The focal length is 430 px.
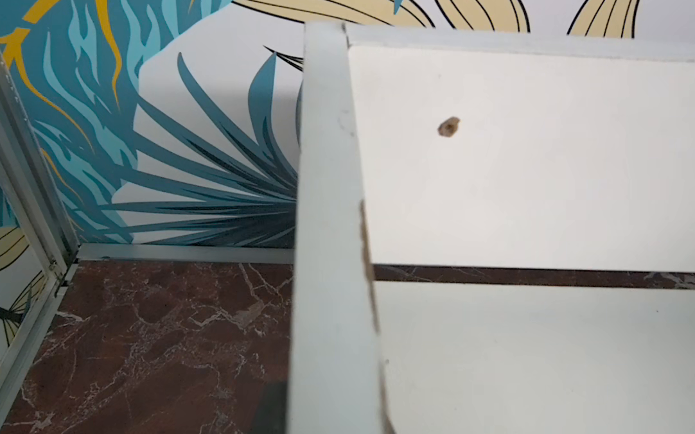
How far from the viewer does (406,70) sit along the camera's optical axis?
0.365ft

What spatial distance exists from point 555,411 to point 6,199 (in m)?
0.505

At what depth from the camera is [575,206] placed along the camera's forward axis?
0.150 meters

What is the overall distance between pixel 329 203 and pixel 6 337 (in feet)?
1.771

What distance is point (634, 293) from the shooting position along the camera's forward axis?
20.7cm

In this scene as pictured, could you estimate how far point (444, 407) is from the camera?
0.165 meters

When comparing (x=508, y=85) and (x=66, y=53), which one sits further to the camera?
(x=66, y=53)

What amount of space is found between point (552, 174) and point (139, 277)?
1.494 ft

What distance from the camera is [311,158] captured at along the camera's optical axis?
0.076 m

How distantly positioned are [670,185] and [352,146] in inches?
4.88

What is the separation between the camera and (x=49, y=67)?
36.5 cm

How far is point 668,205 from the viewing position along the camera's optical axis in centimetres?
15.3

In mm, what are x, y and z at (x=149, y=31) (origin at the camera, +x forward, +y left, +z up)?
(349, 174, 152)

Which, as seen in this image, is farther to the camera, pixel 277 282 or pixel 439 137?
pixel 277 282

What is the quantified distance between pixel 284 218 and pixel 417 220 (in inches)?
14.93

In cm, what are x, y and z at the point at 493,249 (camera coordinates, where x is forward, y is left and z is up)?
(16.2, -5.2, -1.0)

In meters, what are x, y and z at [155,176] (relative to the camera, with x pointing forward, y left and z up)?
(0.458, 0.211, 0.043)

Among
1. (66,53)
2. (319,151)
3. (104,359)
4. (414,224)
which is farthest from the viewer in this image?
(104,359)

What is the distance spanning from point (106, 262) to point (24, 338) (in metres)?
0.105

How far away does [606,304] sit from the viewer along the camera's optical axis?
0.200 metres

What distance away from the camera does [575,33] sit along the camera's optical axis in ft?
1.270

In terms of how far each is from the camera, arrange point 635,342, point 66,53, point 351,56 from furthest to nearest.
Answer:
point 66,53 > point 635,342 > point 351,56

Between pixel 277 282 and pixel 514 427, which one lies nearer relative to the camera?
pixel 514 427
